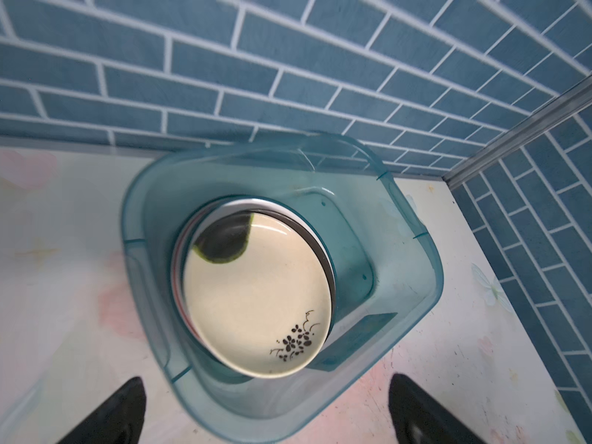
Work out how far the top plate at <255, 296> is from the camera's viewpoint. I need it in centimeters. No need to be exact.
25
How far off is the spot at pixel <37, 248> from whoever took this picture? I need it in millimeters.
203
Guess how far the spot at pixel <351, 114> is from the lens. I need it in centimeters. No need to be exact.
40
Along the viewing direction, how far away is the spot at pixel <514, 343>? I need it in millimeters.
524
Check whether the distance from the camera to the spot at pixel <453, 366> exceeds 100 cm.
No.
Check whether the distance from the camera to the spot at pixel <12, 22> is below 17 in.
Yes.
